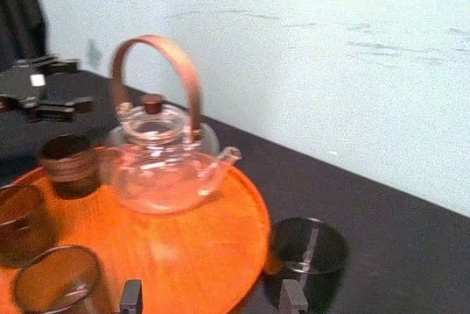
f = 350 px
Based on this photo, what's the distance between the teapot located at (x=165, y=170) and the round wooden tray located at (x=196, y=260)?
10.0 cm.
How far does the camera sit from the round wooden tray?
34.5 cm.
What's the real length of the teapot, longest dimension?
18.7 cm.
